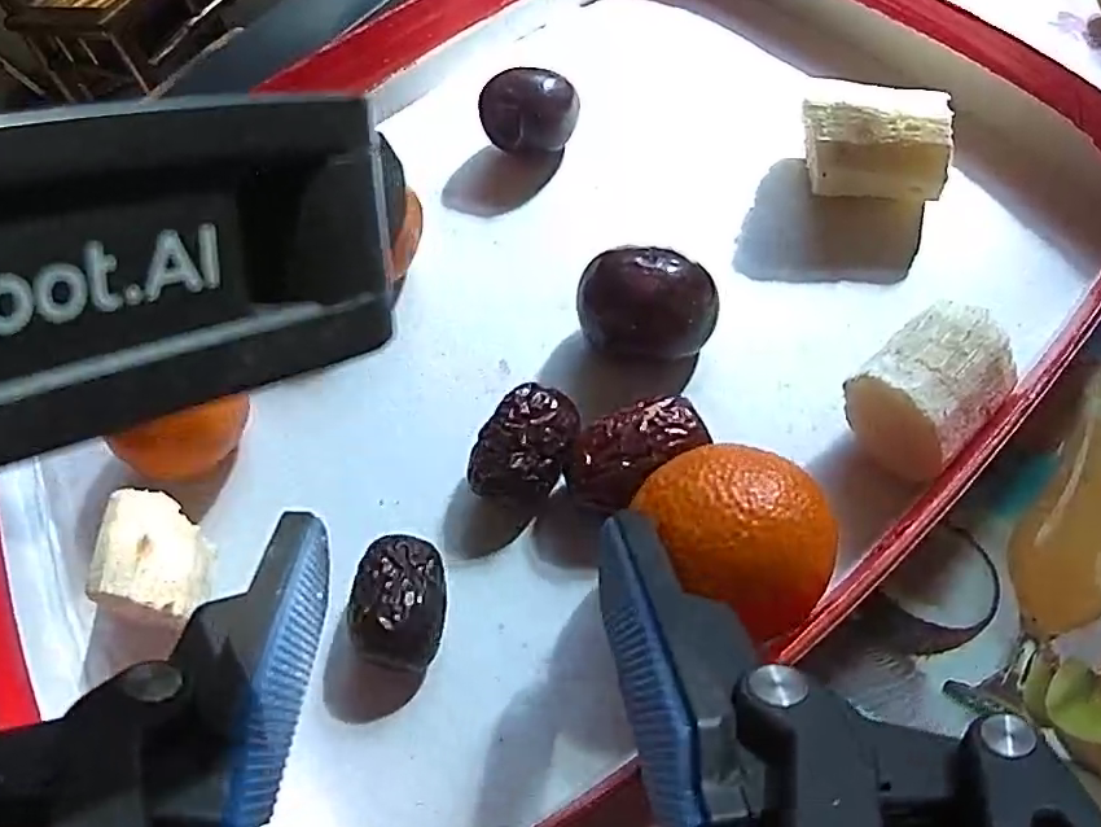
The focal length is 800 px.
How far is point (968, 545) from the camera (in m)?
0.130
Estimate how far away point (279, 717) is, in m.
0.084
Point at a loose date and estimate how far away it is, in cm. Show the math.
Location: (398, 600)
Edge pixels: (351, 590), (445, 614)
Span in the image = sqrt((445 - 351)^2 + (614 - 590)^2) = 97 px
Actual span ≈ 1.8 cm
Depth = focal length * actual span / span in the image = 800 * 1.8 / 97 = 14.8 cm
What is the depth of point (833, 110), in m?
0.161
